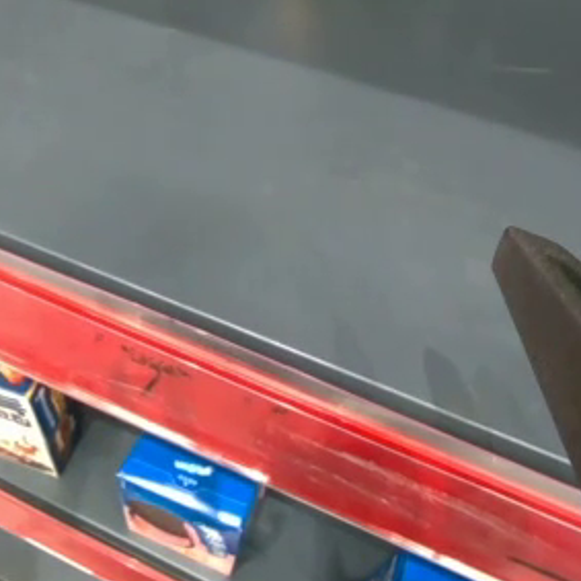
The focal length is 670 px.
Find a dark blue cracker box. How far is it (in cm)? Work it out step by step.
Location: (189, 499)
Edge pixels: (119, 472), (246, 530)
Span in the image = √((246 - 119)² + (530 - 472)²) = 140 px
Physical span ≈ 8.4 cm
Distance from the camera = focal length · physical span / span in the image = 670 · 8.4 / 140 = 40.2 cm
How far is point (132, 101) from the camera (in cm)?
26.3
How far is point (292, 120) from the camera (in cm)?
25.7
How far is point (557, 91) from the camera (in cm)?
26.4
